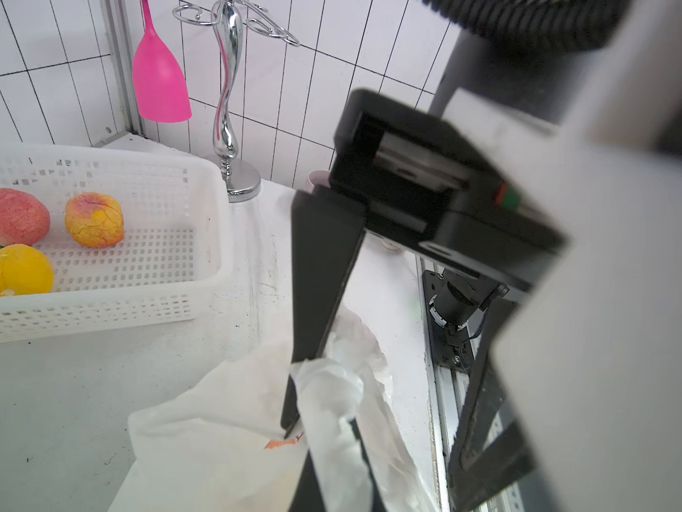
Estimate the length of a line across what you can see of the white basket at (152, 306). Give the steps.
True size ≈ 24.9 cm
Edge pixels: (67, 146), (67, 334)
Apparent size = 334 - 146 = 188 px
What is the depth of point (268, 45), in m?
0.57
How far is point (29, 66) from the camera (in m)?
0.46
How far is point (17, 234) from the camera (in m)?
0.36
